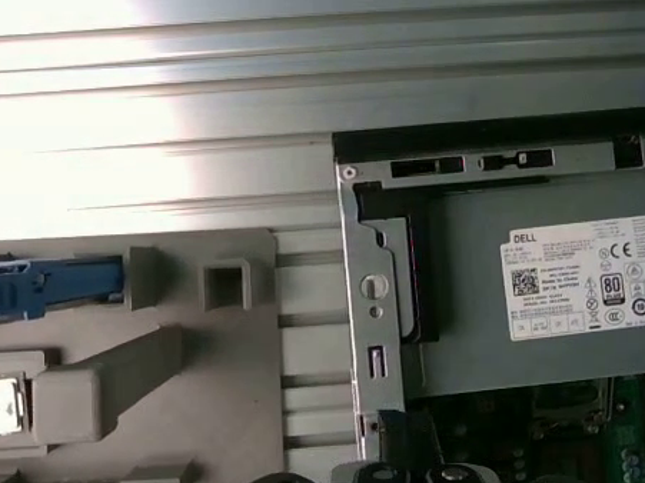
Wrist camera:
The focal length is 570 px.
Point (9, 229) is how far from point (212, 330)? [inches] about 6.0 inches
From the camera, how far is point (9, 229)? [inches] about 15.2 inches
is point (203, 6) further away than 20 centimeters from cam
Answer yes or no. yes
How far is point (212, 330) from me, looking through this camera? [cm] about 37.4 centimeters
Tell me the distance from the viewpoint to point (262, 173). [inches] about 14.9 inches
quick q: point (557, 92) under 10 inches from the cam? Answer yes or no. no
